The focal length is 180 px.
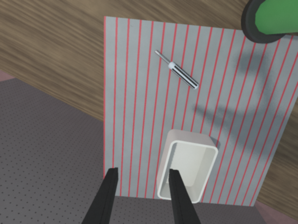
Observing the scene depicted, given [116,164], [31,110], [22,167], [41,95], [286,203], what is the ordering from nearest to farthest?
[116,164] → [286,203] → [22,167] → [31,110] → [41,95]

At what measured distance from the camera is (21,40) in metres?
0.348

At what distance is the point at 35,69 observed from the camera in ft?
1.207

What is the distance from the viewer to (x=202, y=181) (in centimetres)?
41.5

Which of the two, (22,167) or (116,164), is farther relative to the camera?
(22,167)

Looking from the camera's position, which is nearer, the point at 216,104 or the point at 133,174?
the point at 216,104

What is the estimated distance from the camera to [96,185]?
663mm

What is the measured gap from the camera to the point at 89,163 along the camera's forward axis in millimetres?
738

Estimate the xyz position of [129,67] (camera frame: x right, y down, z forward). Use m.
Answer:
(-0.040, -0.091, 0.364)

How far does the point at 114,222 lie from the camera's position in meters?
0.577

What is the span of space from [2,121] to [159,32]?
706 millimetres

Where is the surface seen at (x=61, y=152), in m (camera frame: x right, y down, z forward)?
(-0.348, 0.161, 0.709)

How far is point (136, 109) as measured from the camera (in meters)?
0.396

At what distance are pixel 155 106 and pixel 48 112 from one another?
0.709 metres

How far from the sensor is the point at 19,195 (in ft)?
1.633

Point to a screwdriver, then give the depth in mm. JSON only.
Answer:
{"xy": [179, 72], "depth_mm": 353}

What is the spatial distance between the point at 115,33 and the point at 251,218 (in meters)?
1.228

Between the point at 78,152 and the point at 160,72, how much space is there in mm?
567

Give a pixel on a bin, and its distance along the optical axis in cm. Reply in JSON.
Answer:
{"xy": [186, 162], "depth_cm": 44.2}
